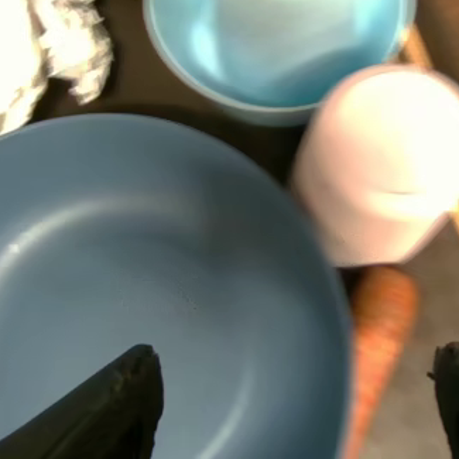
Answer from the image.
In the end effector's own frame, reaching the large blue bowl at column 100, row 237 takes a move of 3.7 inches left, 1.6 inches down and 4.9 inches forward.
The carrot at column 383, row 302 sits 7.7 inches from the camera.
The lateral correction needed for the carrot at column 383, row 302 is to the right.
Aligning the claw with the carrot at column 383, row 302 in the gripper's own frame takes 1.5 inches right and 2.0 inches down.
